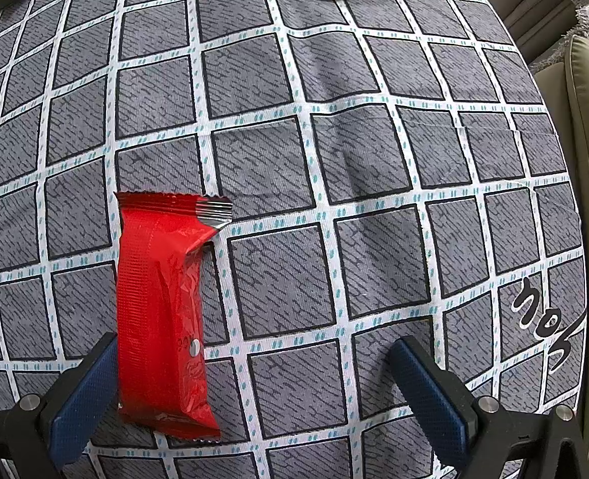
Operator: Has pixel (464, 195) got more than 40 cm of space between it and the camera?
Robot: No
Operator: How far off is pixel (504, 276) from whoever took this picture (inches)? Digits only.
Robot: 5.9
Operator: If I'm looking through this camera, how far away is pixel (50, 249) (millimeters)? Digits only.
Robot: 130
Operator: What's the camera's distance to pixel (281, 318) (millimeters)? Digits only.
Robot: 137
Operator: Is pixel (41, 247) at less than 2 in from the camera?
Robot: No
